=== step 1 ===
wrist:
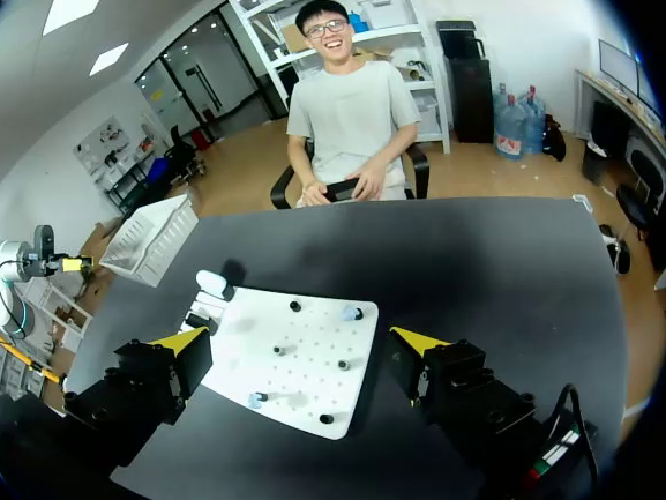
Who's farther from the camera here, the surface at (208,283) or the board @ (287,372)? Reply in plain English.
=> Of the surface at (208,283) and the board @ (287,372), the more remote from the camera is the surface at (208,283).
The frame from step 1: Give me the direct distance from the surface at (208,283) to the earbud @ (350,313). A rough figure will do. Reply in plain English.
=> Between the surface at (208,283) and the earbud @ (350,313), the distance is 22 cm.
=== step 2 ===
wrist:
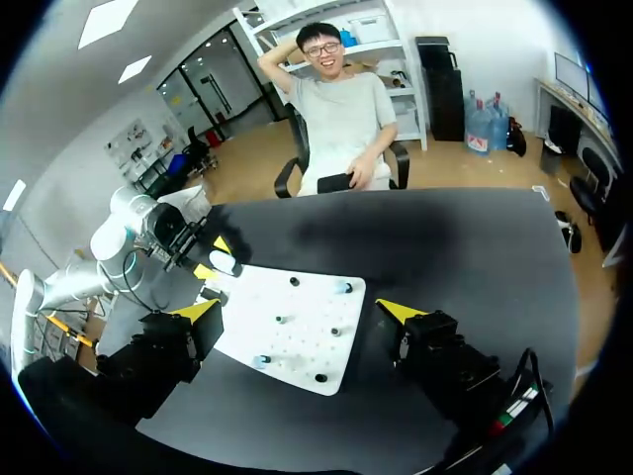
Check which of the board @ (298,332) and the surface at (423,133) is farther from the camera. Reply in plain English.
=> Ranking the board @ (298,332) and the surface at (423,133) by depth, the farther comes out as the surface at (423,133).
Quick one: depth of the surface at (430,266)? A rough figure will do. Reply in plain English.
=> Relative to the camera, the surface at (430,266) sits at a depth of 24 cm.
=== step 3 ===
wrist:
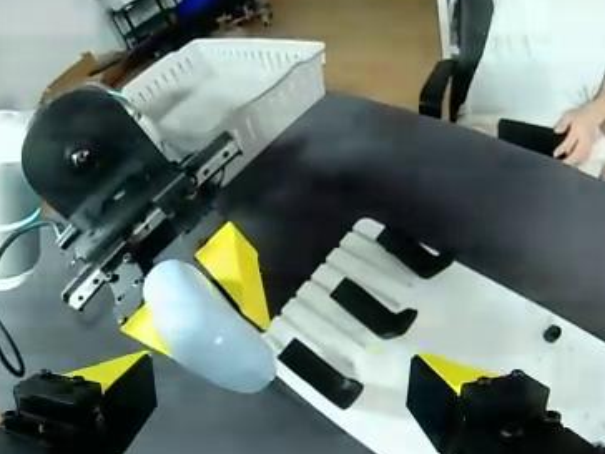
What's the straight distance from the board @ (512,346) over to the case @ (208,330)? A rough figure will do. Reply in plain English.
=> The direct distance between the board @ (512,346) and the case @ (208,330) works out to 22 cm.
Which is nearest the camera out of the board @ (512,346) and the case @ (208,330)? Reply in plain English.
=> Measured from the camera, the closer of the board @ (512,346) and the case @ (208,330) is the case.
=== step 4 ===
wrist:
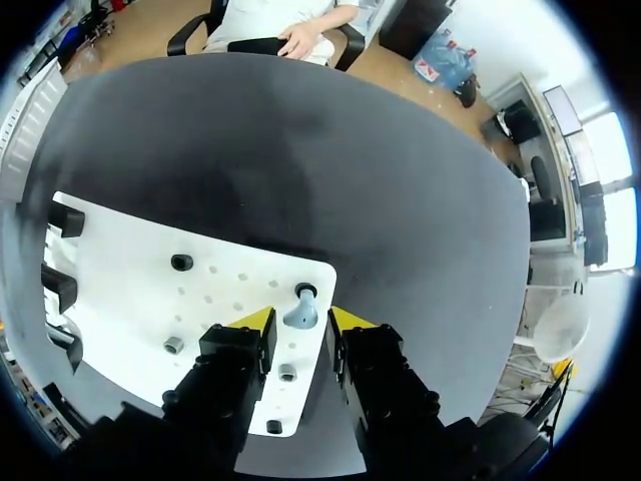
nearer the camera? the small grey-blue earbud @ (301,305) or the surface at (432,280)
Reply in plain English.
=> Between the small grey-blue earbud @ (301,305) and the surface at (432,280), the lens is nearest to the small grey-blue earbud @ (301,305).
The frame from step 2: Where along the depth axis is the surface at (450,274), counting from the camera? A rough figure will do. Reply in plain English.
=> The surface at (450,274) appears at a camera distance of 22 cm.
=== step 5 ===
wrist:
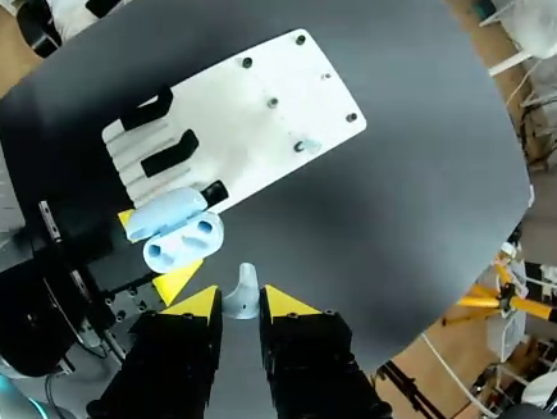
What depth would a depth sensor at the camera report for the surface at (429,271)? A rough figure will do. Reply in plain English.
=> Relative to the camera, the surface at (429,271) sits at a depth of 36 cm.
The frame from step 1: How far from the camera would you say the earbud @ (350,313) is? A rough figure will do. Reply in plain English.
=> The distance from the camera to the earbud @ (350,313) is 28 cm.
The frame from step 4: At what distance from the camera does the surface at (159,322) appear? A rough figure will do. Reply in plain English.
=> Relative to the camera, the surface at (159,322) sits at a depth of 11 cm.
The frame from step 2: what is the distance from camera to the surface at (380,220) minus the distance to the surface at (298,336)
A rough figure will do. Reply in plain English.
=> Relative to the surface at (298,336), the surface at (380,220) is further back by 8 cm.
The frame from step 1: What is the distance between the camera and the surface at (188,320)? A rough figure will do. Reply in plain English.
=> Relative to the camera, the surface at (188,320) sits at a depth of 31 cm.
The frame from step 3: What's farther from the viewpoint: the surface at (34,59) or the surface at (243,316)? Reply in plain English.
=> Out of the surface at (34,59) and the surface at (243,316), the one further from the camera is the surface at (34,59).
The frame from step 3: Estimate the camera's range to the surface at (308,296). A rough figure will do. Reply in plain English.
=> By my estimate, the surface at (308,296) is 29 cm from the camera.
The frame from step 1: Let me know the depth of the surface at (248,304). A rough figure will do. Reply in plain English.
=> The camera sees the surface at (248,304) at a depth of 33 cm.
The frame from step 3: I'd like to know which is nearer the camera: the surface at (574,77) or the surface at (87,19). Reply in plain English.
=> Of the surface at (574,77) and the surface at (87,19), nearest the camera position is the surface at (574,77).
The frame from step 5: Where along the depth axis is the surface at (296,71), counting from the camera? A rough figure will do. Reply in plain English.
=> The depth of the surface at (296,71) is 31 cm.
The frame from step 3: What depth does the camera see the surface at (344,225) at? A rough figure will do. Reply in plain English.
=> The surface at (344,225) lies at roughly 34 cm from the camera.
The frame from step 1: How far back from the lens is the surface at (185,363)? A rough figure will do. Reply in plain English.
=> The distance between the lens and the surface at (185,363) is 7 cm.
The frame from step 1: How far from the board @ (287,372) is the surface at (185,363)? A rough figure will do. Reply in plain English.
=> Between the surface at (185,363) and the board @ (287,372), the distance is 20 cm.
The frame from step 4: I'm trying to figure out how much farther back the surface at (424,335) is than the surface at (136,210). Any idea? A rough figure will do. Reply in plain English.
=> Along the optical axis, the surface at (424,335) is offset behind the surface at (136,210) by 3 cm.
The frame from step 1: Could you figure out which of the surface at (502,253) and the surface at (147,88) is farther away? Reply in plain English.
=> Of the surface at (502,253) and the surface at (147,88), the one with the larger depth is the surface at (147,88).
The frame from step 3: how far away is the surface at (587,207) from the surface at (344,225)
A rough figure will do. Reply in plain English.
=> The 3D distance between the surface at (344,225) and the surface at (587,207) comes to 26 cm.
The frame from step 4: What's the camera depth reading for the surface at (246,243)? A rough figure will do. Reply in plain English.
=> The z-distance from the camera to the surface at (246,243) is 14 cm.
